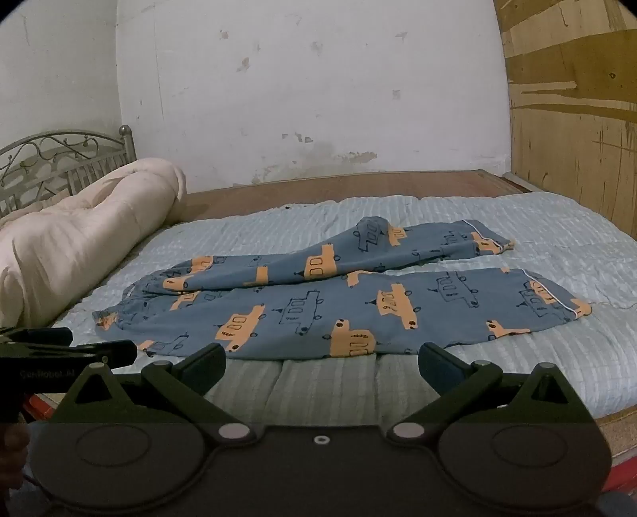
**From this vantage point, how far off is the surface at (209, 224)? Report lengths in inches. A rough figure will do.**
31 in

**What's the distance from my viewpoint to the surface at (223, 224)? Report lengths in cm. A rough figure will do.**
75 cm

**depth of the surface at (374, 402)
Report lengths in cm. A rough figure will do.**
21 cm

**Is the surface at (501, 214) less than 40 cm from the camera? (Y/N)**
N

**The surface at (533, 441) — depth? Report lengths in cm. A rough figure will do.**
4 cm

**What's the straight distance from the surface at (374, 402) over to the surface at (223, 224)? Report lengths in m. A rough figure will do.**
0.66 m

